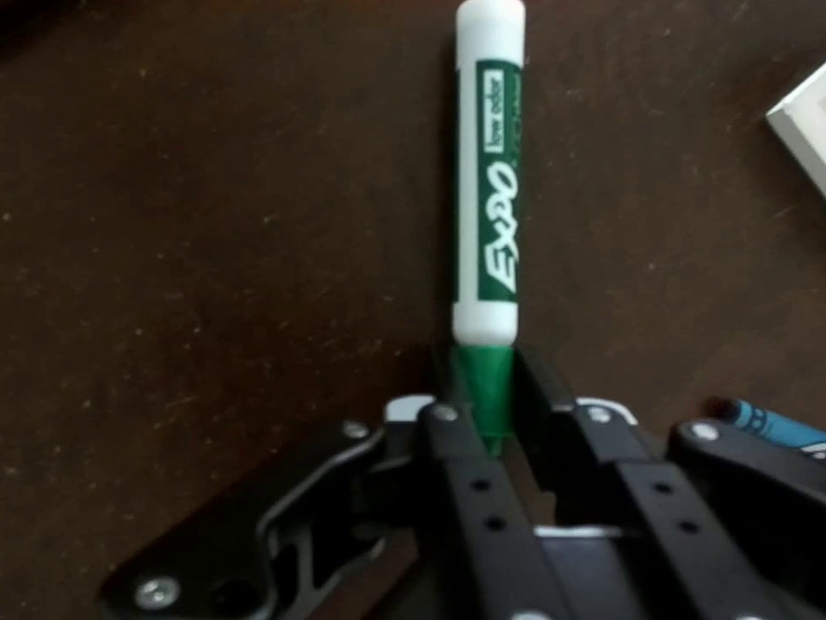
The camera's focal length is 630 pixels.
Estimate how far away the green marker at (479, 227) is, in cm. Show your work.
True span ~ 1.7 cm
Edges: (455, 227), (518, 227)
Span in the image = 518 - 455 = 63 px
Distance = focal length * true span / span in the image = 630 * 1.7 / 63 = 17.0 cm
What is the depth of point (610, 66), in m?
0.190
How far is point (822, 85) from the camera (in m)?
0.192
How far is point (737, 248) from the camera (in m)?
0.193
